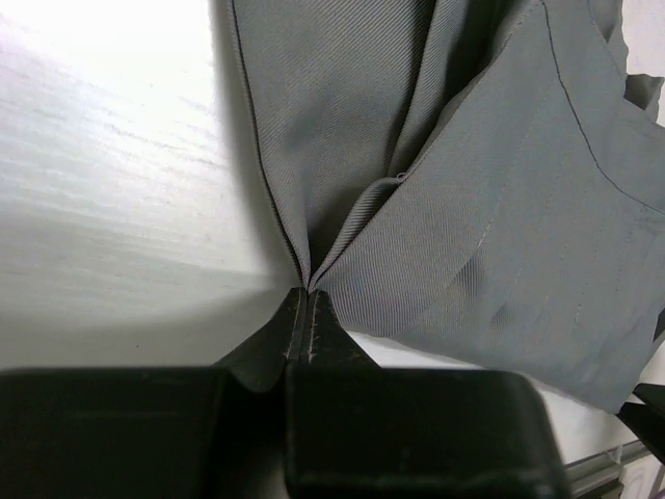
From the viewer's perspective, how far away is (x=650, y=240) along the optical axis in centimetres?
33.6

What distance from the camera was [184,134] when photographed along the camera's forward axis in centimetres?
12.5

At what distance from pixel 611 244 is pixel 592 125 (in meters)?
0.11

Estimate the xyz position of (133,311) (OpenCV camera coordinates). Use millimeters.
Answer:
(-61, 18, 129)

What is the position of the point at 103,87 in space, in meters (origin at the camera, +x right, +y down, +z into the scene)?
(-0.060, -0.045, 0.110)

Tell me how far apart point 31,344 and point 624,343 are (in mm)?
436

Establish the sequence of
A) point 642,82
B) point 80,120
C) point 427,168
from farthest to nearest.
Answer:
1. point 642,82
2. point 427,168
3. point 80,120

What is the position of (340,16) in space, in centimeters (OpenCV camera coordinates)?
(0.5, -8.0, 13.7)

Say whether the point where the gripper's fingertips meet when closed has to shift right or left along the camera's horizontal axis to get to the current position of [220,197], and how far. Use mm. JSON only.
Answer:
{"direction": "left", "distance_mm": 29}

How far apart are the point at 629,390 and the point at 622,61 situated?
0.32 metres

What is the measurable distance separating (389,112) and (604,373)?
341 mm

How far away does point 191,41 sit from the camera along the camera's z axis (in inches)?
4.70

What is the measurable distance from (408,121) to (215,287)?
100mm

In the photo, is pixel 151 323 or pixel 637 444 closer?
pixel 151 323

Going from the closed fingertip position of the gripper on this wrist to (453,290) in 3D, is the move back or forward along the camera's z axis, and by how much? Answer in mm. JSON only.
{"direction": "forward", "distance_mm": 57}

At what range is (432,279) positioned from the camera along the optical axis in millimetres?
178

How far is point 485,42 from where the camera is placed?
17.8 cm

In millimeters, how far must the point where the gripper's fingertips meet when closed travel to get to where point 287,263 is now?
18

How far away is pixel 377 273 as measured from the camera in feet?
0.53

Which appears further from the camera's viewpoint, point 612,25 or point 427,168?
point 612,25

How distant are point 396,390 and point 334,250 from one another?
0.12 m

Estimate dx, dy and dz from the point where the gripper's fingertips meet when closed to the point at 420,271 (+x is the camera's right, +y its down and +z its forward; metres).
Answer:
(0.046, -0.009, 0.024)

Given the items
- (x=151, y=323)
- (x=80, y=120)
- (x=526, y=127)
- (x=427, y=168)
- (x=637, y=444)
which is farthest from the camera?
(x=637, y=444)

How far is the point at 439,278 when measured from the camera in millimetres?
180

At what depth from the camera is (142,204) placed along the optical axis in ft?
0.40

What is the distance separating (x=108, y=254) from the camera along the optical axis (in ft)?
0.40

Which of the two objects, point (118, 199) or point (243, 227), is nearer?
point (118, 199)
